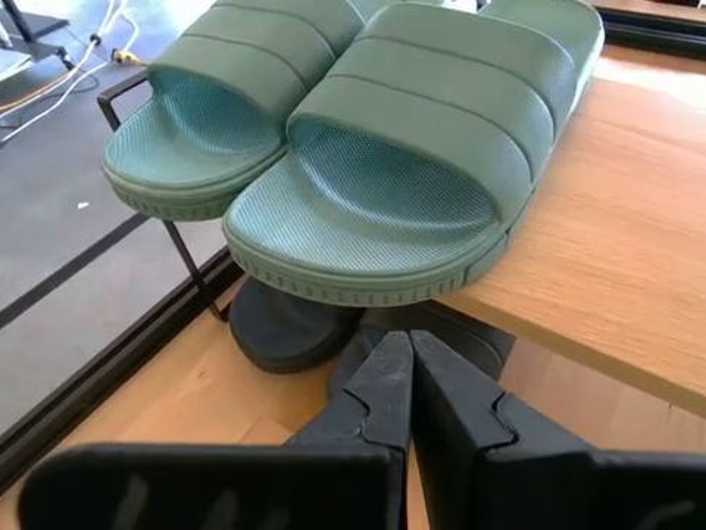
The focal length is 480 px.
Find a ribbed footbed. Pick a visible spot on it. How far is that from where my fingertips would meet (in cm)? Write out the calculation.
Where the fingertips would meet: at (410, 352), depth: about 11.0 cm
Ribbed footbed: at (356, 208), depth: about 18.4 cm
Forward = object depth - fingertip depth = 18.4 - 11.0 = 7.4 cm
Right of the fingertips: about -1.4 cm
Down from the fingertips: about -4.3 cm
Total distance = sqrt(forward^2 + right^2 + down^2) = sqrt(7.4^2 + (-1.4)^2 + (-4.3)^2) = 8.7 cm
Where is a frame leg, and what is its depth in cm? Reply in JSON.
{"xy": [219, 314], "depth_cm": 36.4}
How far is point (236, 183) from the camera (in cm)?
19.6
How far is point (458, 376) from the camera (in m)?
0.08
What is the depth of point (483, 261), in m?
0.18
